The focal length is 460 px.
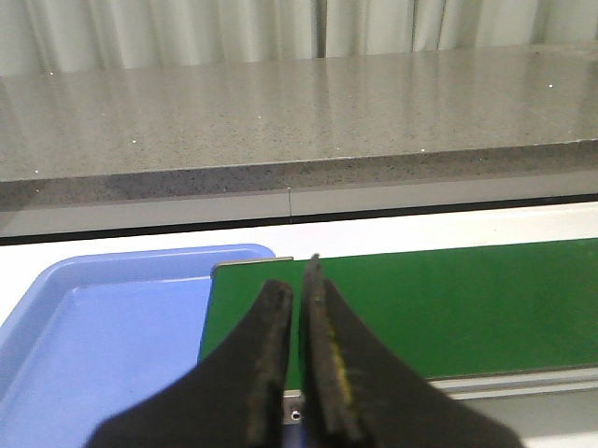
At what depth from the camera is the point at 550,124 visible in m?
0.645

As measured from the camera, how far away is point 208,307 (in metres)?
0.394

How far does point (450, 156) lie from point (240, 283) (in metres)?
0.331

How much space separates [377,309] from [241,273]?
0.130m

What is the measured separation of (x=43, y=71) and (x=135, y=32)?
28.0 centimetres

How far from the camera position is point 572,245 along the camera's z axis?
1.430 ft

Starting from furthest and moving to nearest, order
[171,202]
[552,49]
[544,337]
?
[552,49] → [171,202] → [544,337]

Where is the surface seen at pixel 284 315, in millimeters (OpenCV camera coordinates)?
(-3, 24, 98)

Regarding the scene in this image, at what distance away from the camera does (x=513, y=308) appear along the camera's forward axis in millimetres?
368

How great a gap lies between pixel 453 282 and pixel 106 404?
316 mm

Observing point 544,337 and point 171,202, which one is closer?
point 544,337

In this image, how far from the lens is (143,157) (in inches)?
25.00

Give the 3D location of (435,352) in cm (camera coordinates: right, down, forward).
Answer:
(9.9, 10.8, 33.5)

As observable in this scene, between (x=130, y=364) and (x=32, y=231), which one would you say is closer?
(x=130, y=364)

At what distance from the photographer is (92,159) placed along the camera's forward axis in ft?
2.097

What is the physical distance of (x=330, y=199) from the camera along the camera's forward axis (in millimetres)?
626

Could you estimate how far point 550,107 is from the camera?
708 mm

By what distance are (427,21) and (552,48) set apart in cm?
29.8

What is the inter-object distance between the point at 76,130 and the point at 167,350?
18.99 inches

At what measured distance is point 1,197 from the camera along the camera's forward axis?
1.971 ft

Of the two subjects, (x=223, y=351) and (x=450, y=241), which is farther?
(x=450, y=241)

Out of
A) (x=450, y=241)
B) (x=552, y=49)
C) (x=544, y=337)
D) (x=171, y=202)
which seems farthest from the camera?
(x=552, y=49)

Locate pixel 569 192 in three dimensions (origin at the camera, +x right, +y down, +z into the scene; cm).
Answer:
(37.0, -1.4, 63.5)
